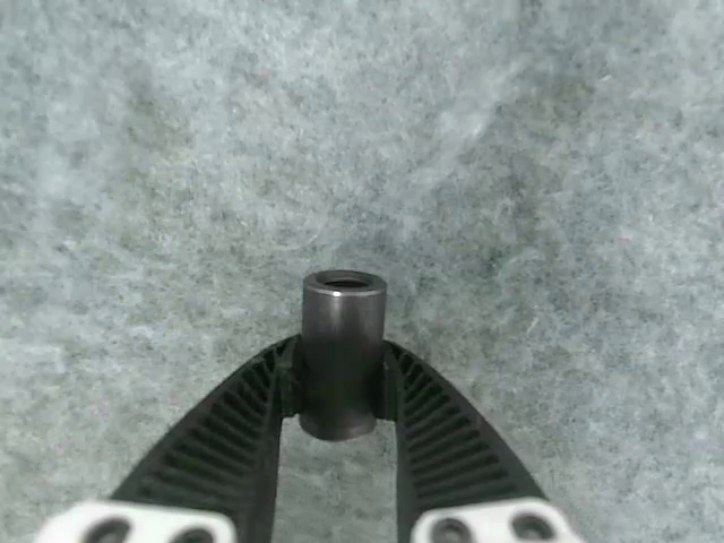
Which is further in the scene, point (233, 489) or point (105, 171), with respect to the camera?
point (105, 171)

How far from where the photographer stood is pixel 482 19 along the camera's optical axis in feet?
0.45

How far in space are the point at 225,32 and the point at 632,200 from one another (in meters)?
0.12

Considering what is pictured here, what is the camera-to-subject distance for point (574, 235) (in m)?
0.14

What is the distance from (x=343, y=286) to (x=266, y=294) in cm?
2.4

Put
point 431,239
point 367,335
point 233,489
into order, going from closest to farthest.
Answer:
point 233,489 → point 367,335 → point 431,239

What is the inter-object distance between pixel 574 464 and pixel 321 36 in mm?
137

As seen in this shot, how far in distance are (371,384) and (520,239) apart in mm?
59

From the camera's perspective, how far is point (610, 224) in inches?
5.66

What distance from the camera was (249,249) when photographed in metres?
0.13

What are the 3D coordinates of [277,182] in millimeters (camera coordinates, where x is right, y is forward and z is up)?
(-25, 132, 23)

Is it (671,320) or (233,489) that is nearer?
(233,489)

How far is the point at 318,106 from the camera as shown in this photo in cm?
13.2

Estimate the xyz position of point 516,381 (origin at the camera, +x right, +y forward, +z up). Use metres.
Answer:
(0.040, 0.143, -0.031)

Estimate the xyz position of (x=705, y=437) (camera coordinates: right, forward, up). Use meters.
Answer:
(0.099, 0.152, -0.049)

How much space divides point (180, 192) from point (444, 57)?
0.08 m

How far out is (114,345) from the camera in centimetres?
12.9

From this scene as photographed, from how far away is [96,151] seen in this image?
0.13 metres

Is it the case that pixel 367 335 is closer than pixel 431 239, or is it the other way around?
pixel 367 335

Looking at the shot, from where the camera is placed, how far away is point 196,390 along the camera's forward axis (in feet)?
0.43

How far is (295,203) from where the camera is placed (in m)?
0.13

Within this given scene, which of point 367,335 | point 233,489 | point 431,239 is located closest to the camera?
point 233,489

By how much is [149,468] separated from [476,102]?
114mm
